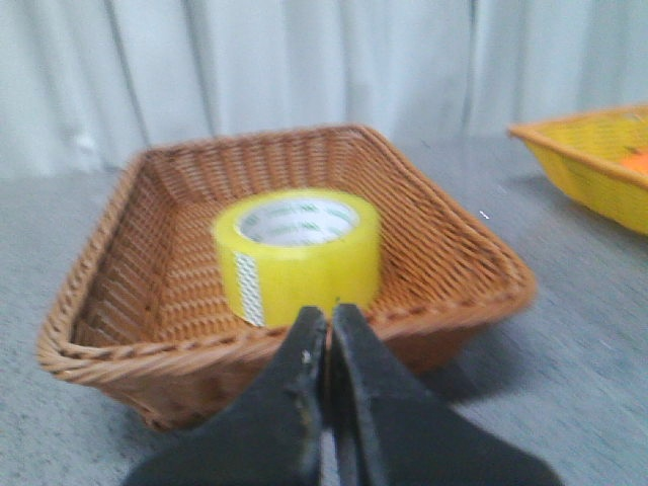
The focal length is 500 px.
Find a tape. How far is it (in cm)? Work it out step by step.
Location: (296, 248)
Edges: (220, 269), (379, 240)
Size in pixels = sqrt((379 - 220)^2 + (269 - 240)^2) = 162 px
Real size ≈ 10.3 cm
Distance from the camera = focal length * real size / size in pixels = 500 * 10.3 / 162 = 31.8 cm
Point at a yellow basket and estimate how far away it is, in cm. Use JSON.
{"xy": [572, 137], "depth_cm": 51.1}
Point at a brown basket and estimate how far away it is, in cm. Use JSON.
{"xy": [140, 326], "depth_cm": 30.5}
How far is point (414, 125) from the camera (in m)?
0.680
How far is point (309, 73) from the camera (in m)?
0.639
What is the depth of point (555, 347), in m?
0.304
